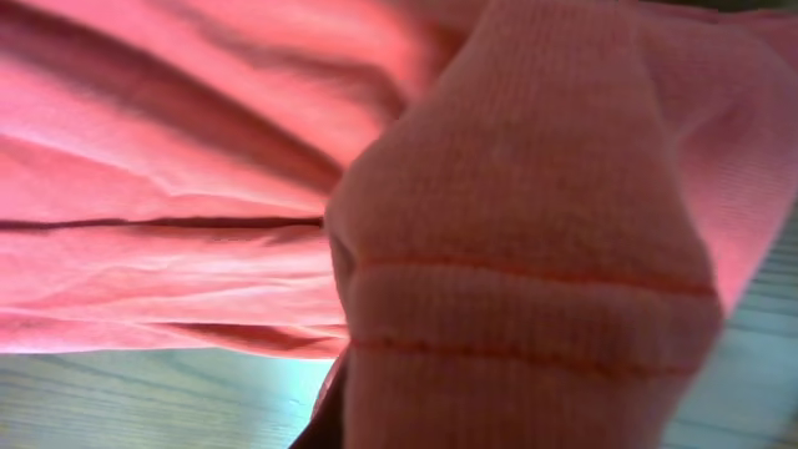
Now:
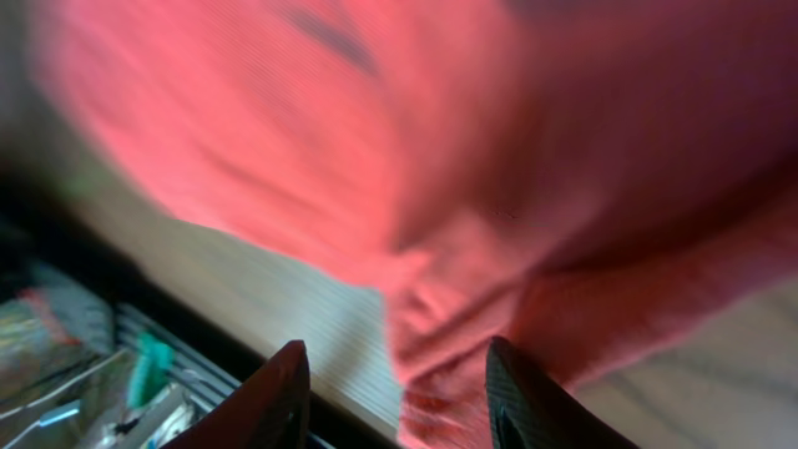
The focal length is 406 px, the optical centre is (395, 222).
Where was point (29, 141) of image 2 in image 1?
out of view
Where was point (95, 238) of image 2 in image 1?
out of view
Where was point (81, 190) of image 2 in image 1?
out of view
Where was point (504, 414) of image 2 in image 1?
on the gripper
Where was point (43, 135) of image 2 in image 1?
out of view
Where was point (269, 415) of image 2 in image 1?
on the gripper
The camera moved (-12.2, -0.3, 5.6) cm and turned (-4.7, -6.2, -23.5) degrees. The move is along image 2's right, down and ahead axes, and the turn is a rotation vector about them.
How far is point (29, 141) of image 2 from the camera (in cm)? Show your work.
Match in image 1: out of view, so can't triangulate
Depth by eye ≈ 24.3 cm
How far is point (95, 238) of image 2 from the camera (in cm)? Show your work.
Match in image 1: out of view, so can't triangulate
Depth by eye ≈ 27.0 cm
